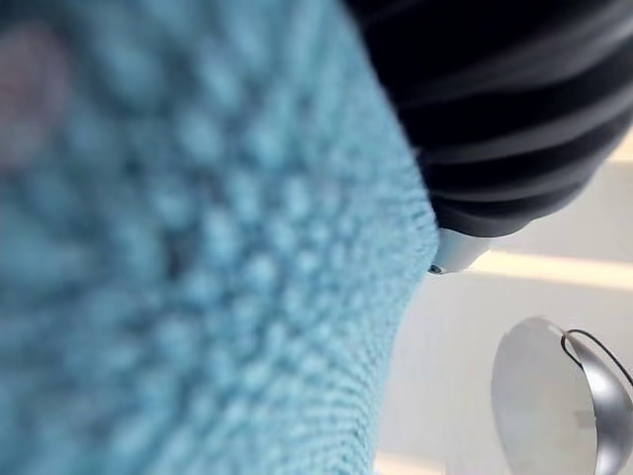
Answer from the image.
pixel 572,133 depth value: 0.052m
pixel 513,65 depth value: 0.045m
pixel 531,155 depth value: 0.057m
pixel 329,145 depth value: 0.040m
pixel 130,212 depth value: 0.033m
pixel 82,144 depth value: 0.031m
